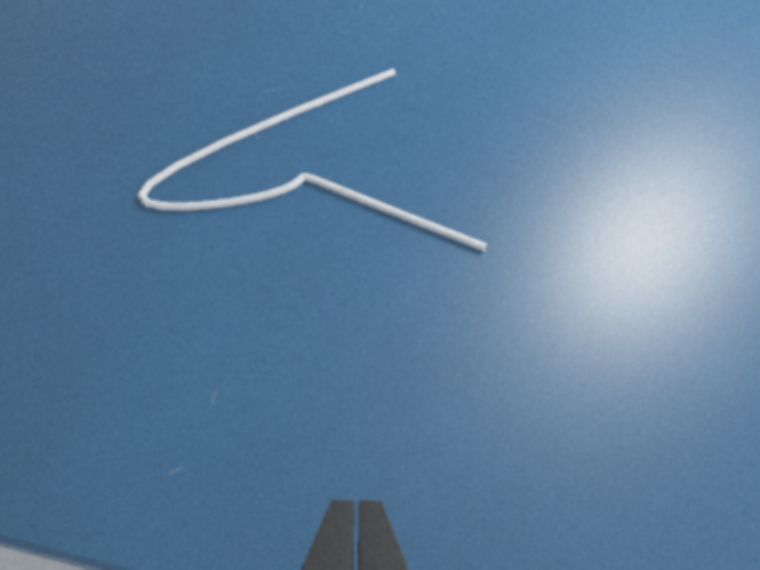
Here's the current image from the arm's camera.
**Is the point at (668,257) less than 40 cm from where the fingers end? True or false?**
True.

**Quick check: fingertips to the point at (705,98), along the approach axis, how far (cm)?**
23.2 cm.

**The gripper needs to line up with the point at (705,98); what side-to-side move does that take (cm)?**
18.0 cm to the right.

